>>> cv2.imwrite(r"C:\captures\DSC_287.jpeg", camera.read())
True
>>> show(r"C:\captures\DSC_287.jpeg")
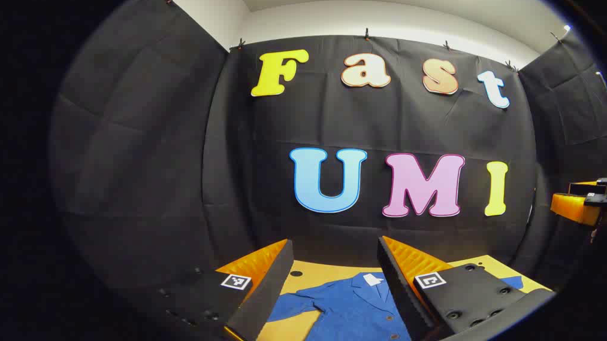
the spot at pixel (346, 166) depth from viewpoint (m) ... 0.807
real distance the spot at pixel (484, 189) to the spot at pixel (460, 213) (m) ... 0.163
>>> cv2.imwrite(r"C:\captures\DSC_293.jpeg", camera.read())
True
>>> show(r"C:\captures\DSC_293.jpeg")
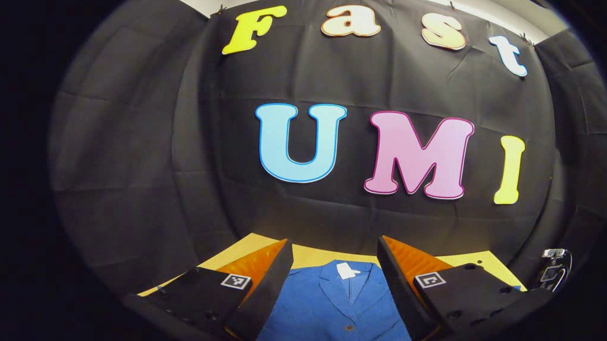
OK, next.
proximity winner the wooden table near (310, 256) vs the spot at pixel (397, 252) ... spot at pixel (397, 252)
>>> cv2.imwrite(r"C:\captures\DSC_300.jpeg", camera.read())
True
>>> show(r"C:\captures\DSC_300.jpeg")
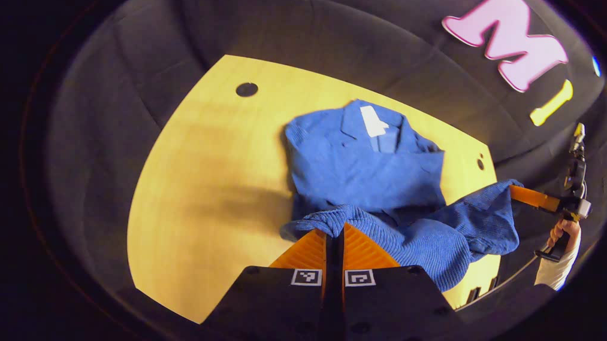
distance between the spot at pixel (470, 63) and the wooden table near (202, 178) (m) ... 0.695
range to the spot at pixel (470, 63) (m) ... 0.269
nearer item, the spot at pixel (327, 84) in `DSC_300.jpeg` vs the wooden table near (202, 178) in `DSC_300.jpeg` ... wooden table near (202, 178) in `DSC_300.jpeg`
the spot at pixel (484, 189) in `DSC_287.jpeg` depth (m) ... 0.552
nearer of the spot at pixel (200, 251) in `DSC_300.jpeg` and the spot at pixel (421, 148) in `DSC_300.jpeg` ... spot at pixel (200, 251) in `DSC_300.jpeg`
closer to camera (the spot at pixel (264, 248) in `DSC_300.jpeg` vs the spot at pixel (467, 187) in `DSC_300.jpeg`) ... spot at pixel (264, 248) in `DSC_300.jpeg`
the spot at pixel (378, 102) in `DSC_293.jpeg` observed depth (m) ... 0.558
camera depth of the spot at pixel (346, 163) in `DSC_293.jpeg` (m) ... 0.641
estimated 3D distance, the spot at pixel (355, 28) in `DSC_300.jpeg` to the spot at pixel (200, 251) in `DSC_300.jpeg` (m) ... 0.585
